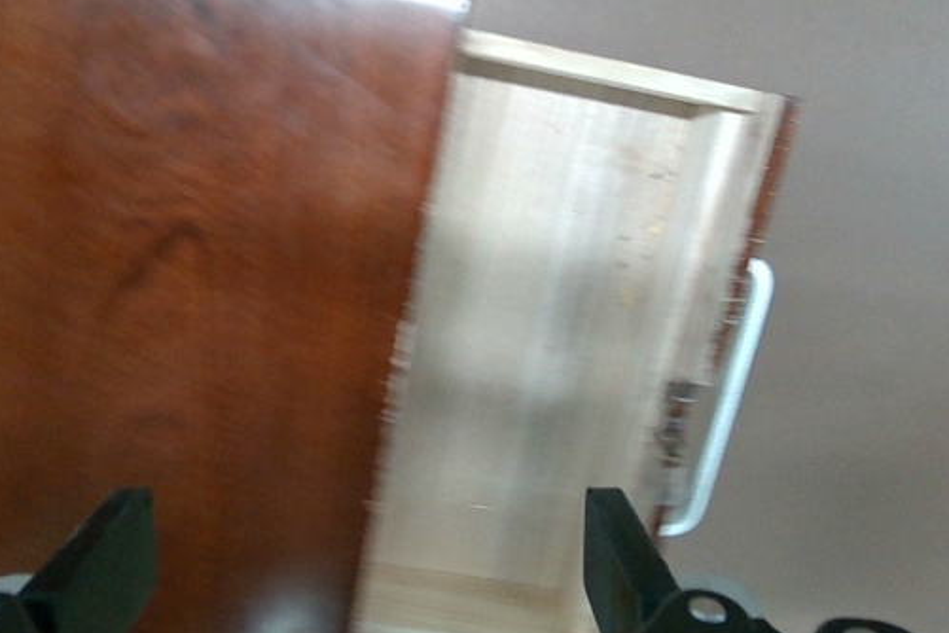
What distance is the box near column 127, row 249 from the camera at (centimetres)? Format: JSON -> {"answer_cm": 31.3}
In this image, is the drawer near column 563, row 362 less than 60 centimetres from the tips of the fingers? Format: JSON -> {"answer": true}
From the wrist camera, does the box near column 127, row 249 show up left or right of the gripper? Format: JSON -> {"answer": "left"}
